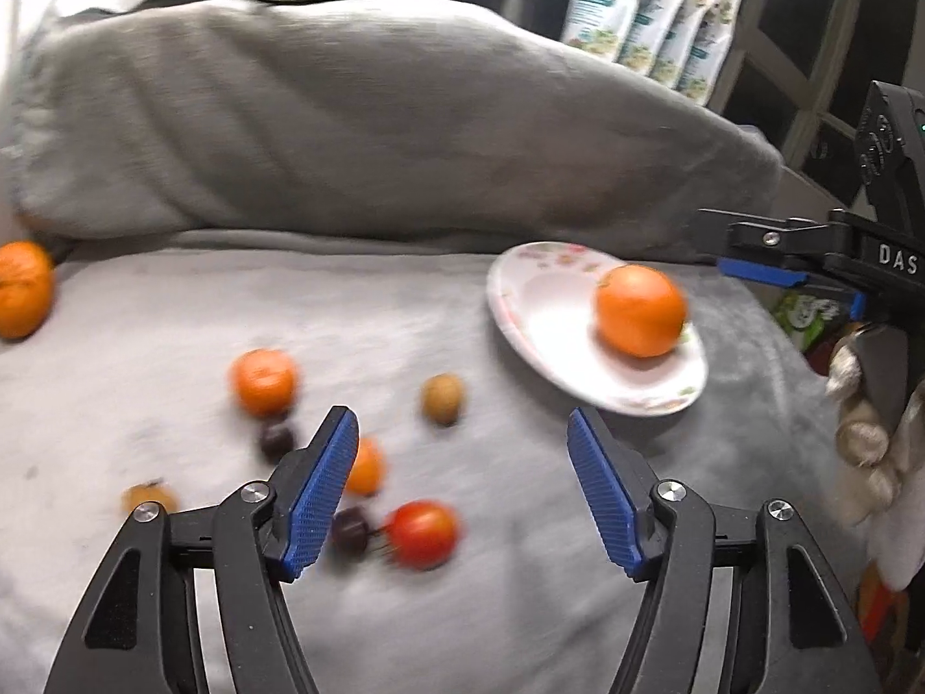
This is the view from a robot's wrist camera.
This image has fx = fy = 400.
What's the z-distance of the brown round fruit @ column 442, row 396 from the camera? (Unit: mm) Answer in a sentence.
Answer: The estimated depth of the brown round fruit @ column 442, row 396 from the camera is 209 mm.
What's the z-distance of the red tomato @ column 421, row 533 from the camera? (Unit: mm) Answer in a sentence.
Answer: The estimated depth of the red tomato @ column 421, row 533 from the camera is 145 mm.
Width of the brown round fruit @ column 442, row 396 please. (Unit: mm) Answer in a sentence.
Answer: To grasp the brown round fruit @ column 442, row 396, the gripper must open about 25 mm.
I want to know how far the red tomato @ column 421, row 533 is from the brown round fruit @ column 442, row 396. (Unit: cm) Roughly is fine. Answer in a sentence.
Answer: The red tomato @ column 421, row 533 and the brown round fruit @ column 442, row 396 are 8 cm apart.
